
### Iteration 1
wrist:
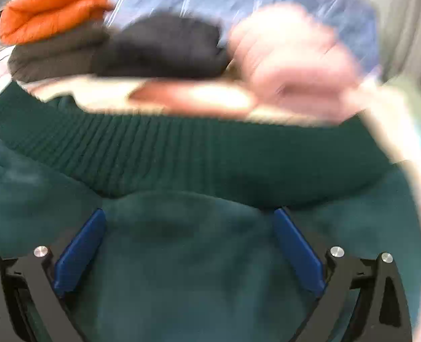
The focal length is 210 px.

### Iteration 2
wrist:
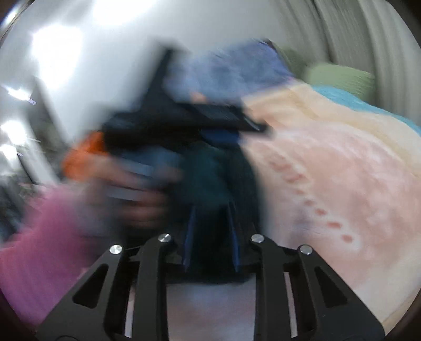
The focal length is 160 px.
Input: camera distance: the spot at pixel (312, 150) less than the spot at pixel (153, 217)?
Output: no
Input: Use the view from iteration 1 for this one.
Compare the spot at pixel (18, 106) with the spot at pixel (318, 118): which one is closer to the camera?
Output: Between the spot at pixel (18, 106) and the spot at pixel (318, 118), the one that comes first in depth is the spot at pixel (18, 106).
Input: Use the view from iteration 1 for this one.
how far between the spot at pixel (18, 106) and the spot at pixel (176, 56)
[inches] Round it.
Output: The vector from the spot at pixel (18, 106) to the spot at pixel (176, 56) has a length of 9 inches.
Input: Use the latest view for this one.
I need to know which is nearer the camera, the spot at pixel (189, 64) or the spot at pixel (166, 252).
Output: Between the spot at pixel (189, 64) and the spot at pixel (166, 252), the one that comes first in depth is the spot at pixel (166, 252).
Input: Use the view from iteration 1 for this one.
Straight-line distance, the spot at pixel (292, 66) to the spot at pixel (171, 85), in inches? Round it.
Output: A straight line from the spot at pixel (292, 66) to the spot at pixel (171, 85) would be 7 inches long.
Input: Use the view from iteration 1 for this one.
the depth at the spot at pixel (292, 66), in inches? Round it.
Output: The spot at pixel (292, 66) is at a depth of 10 inches.
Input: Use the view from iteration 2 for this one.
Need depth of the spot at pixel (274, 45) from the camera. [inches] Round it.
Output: Relative to the camera, the spot at pixel (274, 45) sits at a depth of 34 inches.
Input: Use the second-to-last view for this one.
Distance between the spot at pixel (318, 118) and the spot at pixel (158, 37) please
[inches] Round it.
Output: Between the spot at pixel (318, 118) and the spot at pixel (158, 37), the distance is 12 inches.
